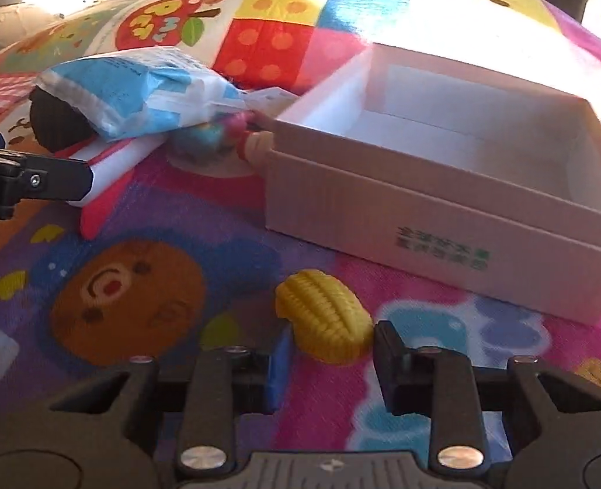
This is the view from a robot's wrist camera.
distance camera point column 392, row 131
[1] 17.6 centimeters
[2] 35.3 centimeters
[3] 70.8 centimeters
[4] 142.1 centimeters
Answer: [2] 35.3 centimeters
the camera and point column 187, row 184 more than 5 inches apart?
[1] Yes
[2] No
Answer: [1] Yes
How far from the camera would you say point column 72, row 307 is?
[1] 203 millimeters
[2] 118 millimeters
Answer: [1] 203 millimeters
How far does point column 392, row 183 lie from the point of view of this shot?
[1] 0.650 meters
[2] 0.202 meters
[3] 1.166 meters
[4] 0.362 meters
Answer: [2] 0.202 meters
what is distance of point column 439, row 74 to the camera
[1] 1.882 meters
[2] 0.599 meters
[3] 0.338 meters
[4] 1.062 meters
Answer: [3] 0.338 meters
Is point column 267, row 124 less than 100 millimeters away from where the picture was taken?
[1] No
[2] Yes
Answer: [1] No
